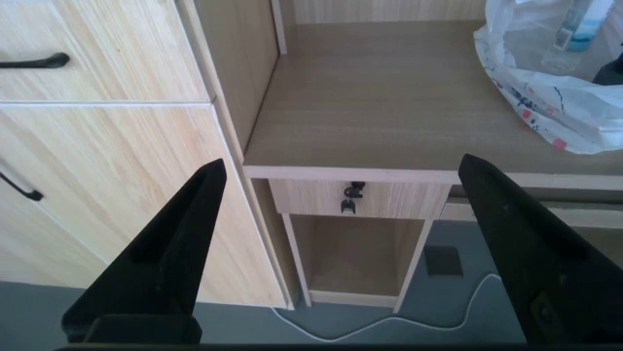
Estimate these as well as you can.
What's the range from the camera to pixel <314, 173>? 443 mm
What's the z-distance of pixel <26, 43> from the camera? 334 mm
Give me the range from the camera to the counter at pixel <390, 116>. 496 mm
